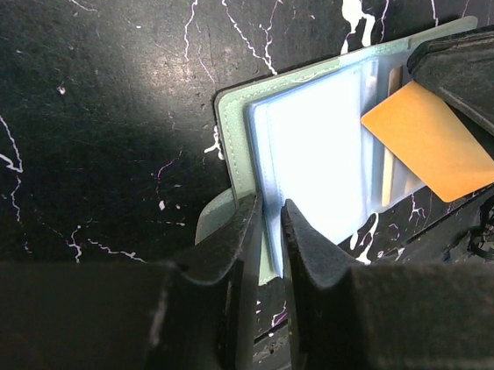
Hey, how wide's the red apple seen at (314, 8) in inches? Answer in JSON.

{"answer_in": null}

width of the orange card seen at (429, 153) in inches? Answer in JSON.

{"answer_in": 1.4}

